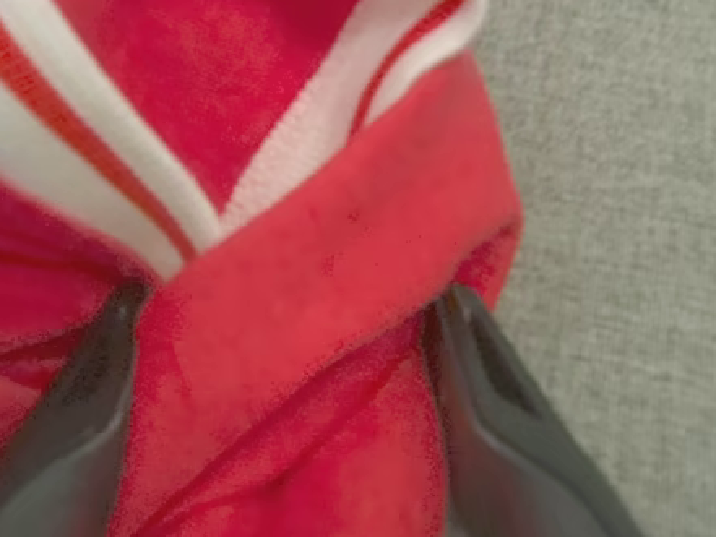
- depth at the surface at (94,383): 84 mm
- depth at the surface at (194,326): 89 mm
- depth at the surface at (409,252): 96 mm
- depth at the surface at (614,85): 123 mm
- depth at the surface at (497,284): 103 mm
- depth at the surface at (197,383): 87 mm
